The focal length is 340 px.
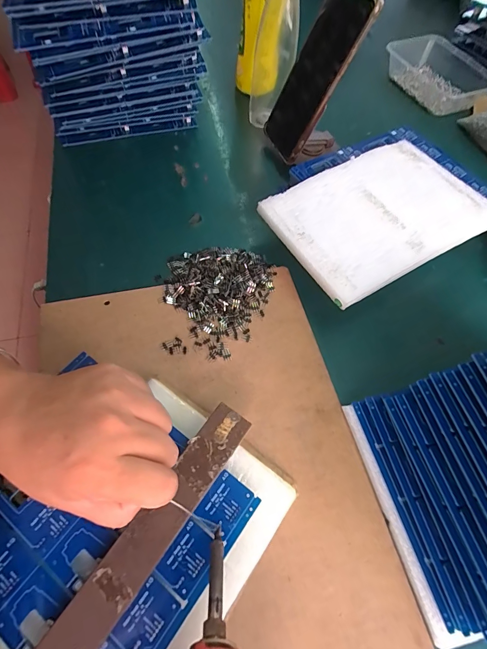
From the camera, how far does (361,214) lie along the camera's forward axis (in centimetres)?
36.5

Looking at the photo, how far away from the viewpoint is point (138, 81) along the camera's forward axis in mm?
431

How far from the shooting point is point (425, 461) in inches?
10.06

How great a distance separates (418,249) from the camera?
0.344 m

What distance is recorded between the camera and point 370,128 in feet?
1.794

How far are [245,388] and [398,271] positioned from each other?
184 millimetres

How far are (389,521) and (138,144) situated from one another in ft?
1.788

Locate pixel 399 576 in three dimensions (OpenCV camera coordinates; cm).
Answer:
(11.4, 18.6, 25.1)

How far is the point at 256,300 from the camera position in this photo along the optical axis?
0.357m

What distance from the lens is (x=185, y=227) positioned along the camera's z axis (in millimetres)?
409

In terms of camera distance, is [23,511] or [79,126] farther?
[79,126]

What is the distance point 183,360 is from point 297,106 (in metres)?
0.495

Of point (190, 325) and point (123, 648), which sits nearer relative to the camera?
point (123, 648)

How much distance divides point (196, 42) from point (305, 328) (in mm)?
369

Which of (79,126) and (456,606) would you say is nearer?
(456,606)

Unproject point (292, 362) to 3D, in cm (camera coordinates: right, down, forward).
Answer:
(4.6, 3.7, 32.8)

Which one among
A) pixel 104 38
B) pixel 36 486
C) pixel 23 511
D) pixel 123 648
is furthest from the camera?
pixel 104 38

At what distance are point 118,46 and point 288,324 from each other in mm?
370

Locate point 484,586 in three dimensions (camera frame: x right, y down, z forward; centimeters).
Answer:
(15.3, 16.8, 22.1)

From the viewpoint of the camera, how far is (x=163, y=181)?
438 mm

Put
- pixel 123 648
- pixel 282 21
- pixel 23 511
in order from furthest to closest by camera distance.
1. pixel 282 21
2. pixel 23 511
3. pixel 123 648

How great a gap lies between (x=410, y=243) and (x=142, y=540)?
34.7cm

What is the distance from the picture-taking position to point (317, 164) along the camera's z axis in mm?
425
